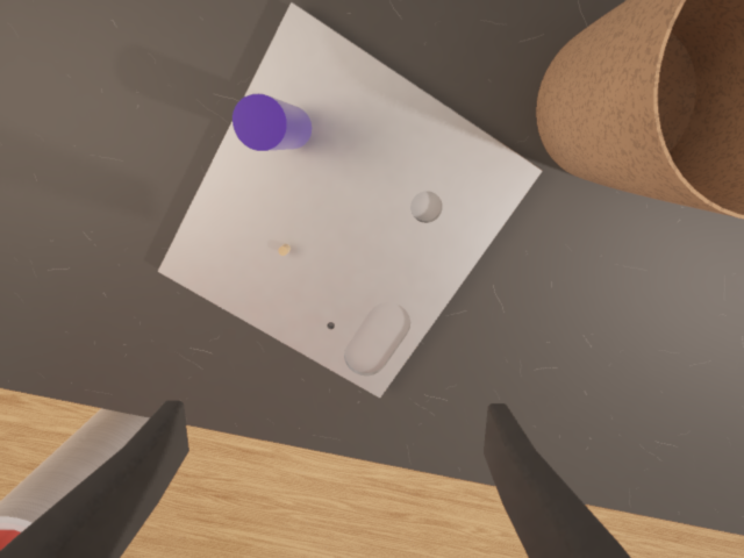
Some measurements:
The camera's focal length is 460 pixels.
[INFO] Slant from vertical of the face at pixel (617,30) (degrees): 1
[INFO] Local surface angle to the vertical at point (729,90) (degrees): 2
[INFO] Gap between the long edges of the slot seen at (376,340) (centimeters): 3
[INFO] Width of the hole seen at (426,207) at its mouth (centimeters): 2
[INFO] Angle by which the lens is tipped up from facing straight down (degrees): 17
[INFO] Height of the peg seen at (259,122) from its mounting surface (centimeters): 7
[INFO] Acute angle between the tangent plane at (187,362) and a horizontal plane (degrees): 0
